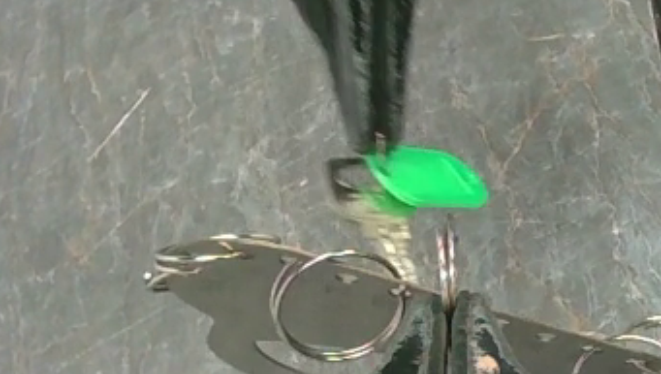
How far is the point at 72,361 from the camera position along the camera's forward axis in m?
0.546

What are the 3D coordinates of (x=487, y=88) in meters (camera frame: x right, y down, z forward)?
(0.095, -0.059, 0.494)

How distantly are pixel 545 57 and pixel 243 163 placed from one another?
0.208 metres

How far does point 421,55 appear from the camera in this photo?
53.5cm

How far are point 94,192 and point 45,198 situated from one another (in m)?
0.047

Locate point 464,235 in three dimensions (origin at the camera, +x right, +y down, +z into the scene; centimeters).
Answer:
(7.3, 2.6, 44.9)

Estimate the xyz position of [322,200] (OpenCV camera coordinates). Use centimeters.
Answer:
(-0.3, 0.8, 51.3)

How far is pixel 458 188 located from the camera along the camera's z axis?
23.3 cm

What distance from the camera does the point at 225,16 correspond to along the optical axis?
2.156ft

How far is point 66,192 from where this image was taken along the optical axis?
636 millimetres

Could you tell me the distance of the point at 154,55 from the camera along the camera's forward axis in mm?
675

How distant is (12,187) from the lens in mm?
673

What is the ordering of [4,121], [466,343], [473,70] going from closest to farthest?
[466,343]
[473,70]
[4,121]

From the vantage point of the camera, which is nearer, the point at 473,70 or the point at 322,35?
the point at 322,35

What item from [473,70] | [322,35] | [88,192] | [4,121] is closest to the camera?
[322,35]

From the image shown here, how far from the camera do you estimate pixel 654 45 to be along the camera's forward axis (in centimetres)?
45.0

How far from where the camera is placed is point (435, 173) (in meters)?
0.227

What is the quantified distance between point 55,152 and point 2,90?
121 millimetres

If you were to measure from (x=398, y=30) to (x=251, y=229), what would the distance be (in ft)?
1.120

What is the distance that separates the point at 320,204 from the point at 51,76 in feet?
1.067

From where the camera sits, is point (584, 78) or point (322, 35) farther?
point (584, 78)

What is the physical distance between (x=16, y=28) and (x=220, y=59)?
0.864 feet
